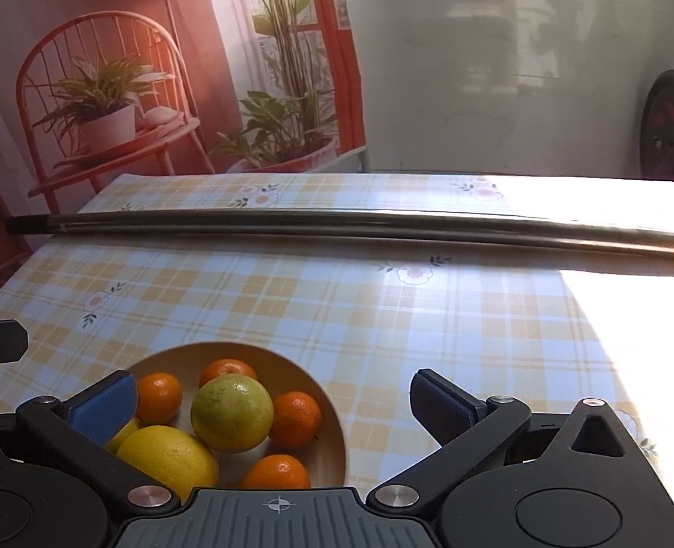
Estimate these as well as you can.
what is distance of the metal pole located at (350, 222) to the camera
[A] 0.248 meters
[B] 0.150 meters
[C] 0.676 meters
[D] 0.410 meters

[D]

I need to know: is the green fruit located at (232, 413) nearer the camera than the table located at (350, 309) is?
[A] No
[B] Yes

[B]

How far from the camera would you say point (513, 346) is?
[A] 0.298 meters
[B] 2.665 meters
[C] 1.283 meters
[D] 0.618 meters

[A]

Give me the range from the camera to point (215, 215).
[A] 0.100 meters
[B] 0.270 meters
[C] 0.444 meters
[D] 0.164 meters

[C]

So how far is point (513, 346) from the bowl located at (332, 441)?
[A] 0.279 meters
[B] 0.155 meters
[C] 0.086 meters
[D] 0.047 meters

[B]

Camera-to-bowl located at (332, 441) range?
[A] 0.988 meters
[B] 0.384 meters
[C] 0.616 meters
[D] 0.239 meters

[D]

At what distance from the camera does point (584, 378) appear?
[A] 0.060 meters
[B] 0.126 meters
[C] 0.264 meters

[C]

